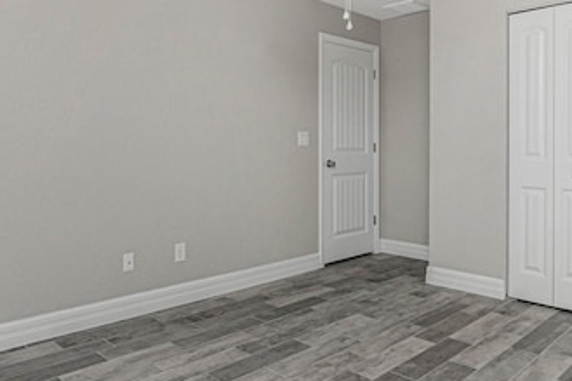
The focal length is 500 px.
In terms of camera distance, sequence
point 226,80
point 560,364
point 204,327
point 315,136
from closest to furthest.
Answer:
point 560,364
point 204,327
point 226,80
point 315,136

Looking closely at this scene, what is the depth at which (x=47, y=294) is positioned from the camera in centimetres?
318

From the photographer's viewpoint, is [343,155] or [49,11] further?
[343,155]

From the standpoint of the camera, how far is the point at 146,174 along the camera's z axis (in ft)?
12.0

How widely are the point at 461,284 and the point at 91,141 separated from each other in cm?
307

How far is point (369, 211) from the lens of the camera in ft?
18.3

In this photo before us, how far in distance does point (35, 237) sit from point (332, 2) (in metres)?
3.45

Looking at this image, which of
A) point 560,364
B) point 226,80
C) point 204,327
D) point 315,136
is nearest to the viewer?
point 560,364

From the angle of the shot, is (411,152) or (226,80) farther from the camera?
(411,152)

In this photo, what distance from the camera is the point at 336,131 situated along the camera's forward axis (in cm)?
511

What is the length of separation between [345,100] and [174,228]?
234 centimetres

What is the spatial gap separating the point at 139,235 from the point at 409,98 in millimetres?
3229

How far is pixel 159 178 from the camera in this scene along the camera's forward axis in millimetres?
3718

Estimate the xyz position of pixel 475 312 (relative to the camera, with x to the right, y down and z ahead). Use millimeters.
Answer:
(1353, 858, 3659)

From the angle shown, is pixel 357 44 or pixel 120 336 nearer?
pixel 120 336

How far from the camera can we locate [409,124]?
213 inches

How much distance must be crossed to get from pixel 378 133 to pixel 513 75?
194 cm

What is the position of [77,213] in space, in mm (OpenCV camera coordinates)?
(-1356, 138, 3291)

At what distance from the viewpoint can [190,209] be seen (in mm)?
3924

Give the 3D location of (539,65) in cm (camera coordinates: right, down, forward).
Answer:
(189, -94, 370)

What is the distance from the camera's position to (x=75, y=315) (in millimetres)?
3293

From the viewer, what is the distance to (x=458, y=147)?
4202mm

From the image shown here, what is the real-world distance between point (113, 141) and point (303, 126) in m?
1.91
